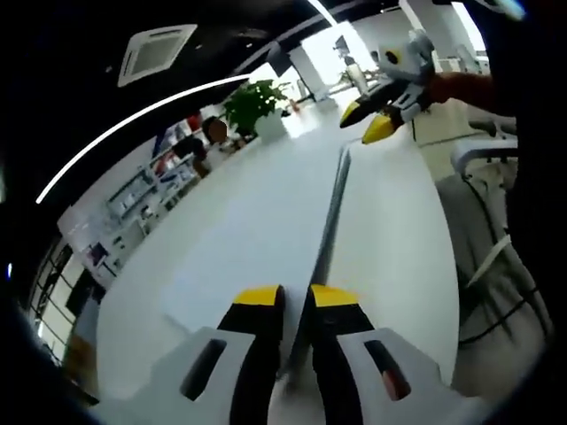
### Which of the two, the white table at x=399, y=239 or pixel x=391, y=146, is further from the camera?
Pixel x=391, y=146 is the farther one.

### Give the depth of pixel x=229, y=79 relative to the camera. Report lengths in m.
4.468m or so.

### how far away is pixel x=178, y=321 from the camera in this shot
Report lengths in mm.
Approximately 142mm.

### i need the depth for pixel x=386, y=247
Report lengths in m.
It's 0.126m away.

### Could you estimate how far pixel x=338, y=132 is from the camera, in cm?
Roughly 42.6cm from the viewpoint.

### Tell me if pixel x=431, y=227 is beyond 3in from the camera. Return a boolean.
True

